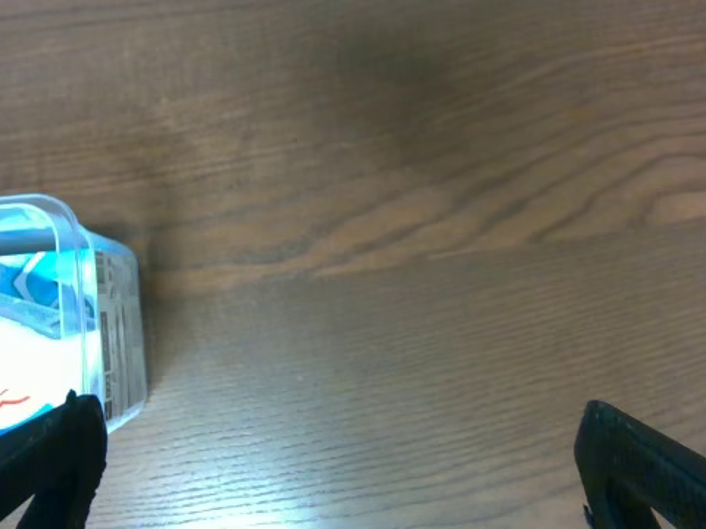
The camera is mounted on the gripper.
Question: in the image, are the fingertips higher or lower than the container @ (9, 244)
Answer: The fingertips are lower in the image.

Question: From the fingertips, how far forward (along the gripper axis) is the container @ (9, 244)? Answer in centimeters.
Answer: I'd say 17.7 centimeters.

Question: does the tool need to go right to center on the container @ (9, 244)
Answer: No.

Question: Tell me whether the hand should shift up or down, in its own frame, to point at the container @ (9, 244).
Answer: Move down.

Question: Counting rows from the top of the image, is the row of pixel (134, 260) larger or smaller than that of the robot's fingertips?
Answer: The row number is smaller for pixel (134, 260).

